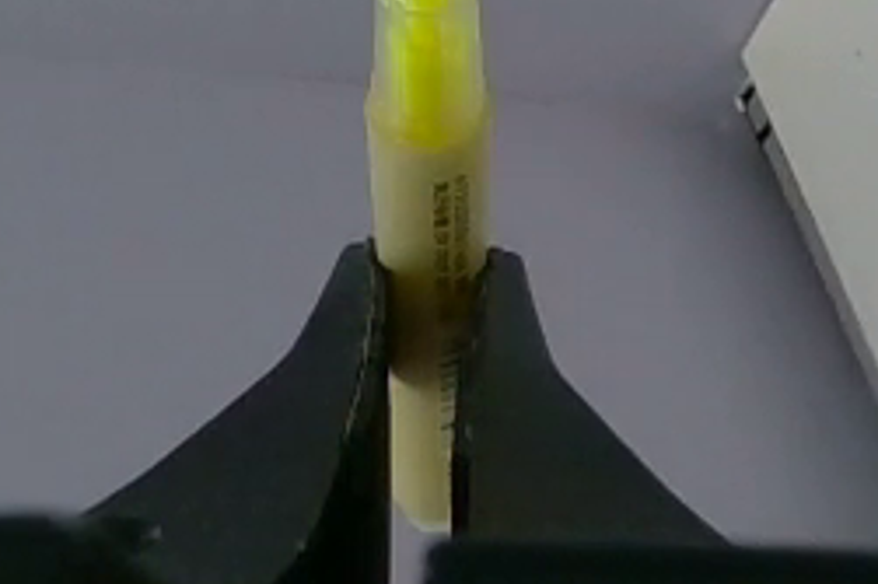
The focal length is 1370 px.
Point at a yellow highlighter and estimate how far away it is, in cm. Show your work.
Pixel: (421, 117)
Endpoints: (372, 194), (484, 194)
Size in the image = 484 − 372 = 112 px
True size ≈ 1.0 cm
Distance = focal length × true size ÷ size in the image = 1370 × 1.0 ÷ 112 = 12.2 cm
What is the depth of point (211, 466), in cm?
8.8
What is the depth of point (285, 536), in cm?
7.3
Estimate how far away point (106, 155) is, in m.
0.643
